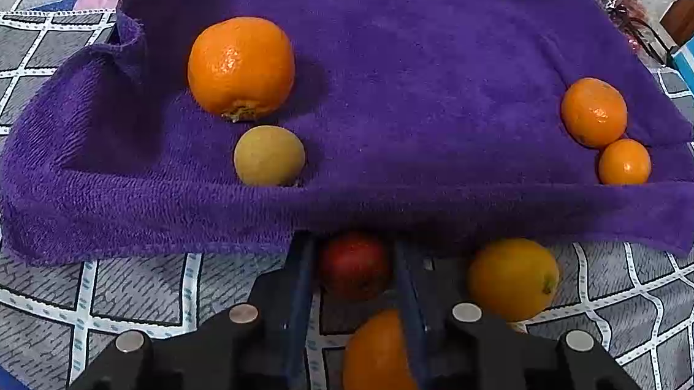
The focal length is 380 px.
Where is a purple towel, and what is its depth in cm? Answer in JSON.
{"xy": [438, 57], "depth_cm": 20.8}
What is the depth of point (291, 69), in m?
0.146
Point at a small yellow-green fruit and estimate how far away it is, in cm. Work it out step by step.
Location: (268, 156)
Endpoints: (233, 155), (305, 155)
Size in pixels = 305 − 233 = 72 px
Physical size ≈ 2.5 cm
Distance from the camera = focal length × physical size ÷ size in pixels = 380 × 2.5 ÷ 72 = 13.2 cm
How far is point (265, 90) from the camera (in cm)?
13.6
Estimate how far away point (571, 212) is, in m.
0.130
